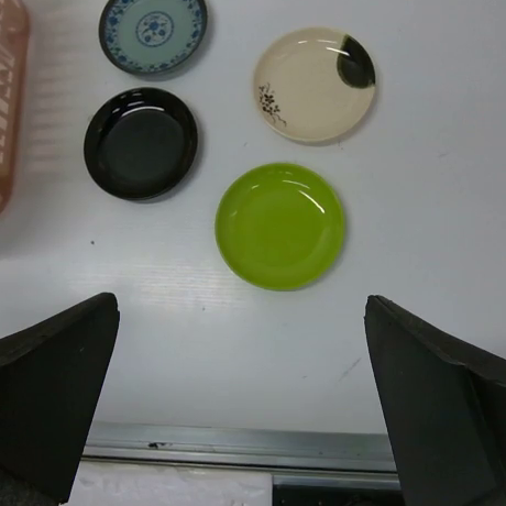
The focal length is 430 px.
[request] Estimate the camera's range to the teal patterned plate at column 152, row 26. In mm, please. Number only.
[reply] 585
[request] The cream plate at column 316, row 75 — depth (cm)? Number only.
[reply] 54.5
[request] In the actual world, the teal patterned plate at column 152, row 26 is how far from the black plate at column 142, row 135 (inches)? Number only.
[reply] 6.3
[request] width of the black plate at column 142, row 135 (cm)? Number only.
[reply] 14.7
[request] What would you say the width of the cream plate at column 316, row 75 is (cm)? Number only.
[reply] 14.9
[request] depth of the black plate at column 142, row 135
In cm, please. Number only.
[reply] 55.5
